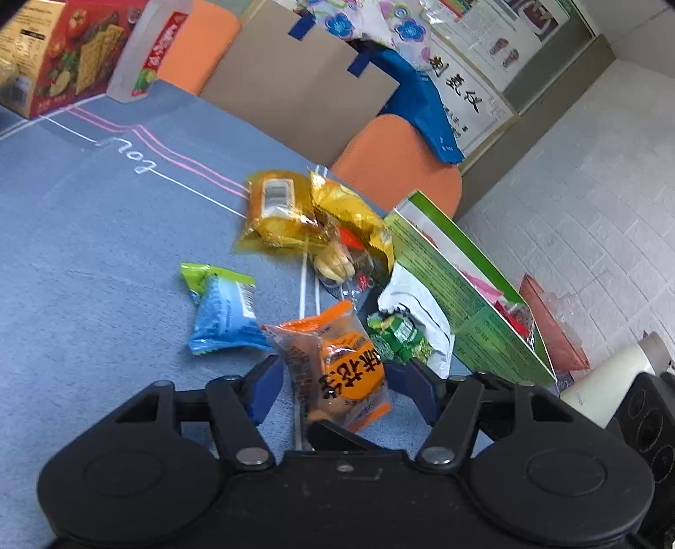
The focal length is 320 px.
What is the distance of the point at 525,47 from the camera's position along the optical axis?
698 mm

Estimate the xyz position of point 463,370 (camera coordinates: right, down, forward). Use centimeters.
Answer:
(12.4, 8.5, 31.1)

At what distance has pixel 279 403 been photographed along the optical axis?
15.2 centimetres

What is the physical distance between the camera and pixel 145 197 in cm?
17.9

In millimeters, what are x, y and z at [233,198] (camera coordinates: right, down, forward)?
(-97, -79, 249)

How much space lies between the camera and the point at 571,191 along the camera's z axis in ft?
2.465

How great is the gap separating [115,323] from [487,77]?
1144 mm

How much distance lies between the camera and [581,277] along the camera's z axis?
0.652 metres

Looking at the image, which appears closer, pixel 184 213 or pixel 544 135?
pixel 184 213

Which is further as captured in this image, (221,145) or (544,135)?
(544,135)

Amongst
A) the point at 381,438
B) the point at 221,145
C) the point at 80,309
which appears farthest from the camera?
the point at 221,145

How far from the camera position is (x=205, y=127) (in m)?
0.300

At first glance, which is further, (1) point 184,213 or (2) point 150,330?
(1) point 184,213

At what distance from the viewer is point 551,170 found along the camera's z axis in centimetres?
84.2

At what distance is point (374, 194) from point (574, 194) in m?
0.633

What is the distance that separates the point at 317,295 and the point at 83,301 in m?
0.164

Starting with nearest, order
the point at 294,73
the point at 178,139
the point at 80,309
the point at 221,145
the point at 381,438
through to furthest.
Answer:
the point at 80,309 → the point at 381,438 → the point at 178,139 → the point at 221,145 → the point at 294,73

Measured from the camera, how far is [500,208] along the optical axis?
997mm

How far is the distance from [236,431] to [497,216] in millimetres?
1126

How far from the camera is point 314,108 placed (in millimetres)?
666

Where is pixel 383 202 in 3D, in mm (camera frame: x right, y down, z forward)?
(88, -211, 730)

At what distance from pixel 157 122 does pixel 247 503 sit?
0.335 m

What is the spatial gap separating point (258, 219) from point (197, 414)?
15.0cm
